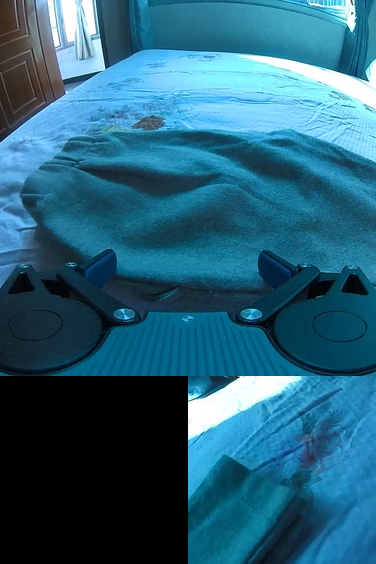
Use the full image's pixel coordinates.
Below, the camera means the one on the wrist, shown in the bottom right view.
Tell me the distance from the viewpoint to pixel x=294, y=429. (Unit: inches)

~11.7 inches

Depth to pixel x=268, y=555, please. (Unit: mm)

~181 millimetres

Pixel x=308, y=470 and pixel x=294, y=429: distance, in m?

~0.081 metres

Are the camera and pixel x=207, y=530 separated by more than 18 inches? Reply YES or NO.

NO

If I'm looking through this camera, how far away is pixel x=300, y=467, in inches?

~9.6 inches

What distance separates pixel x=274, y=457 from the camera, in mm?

~276 millimetres

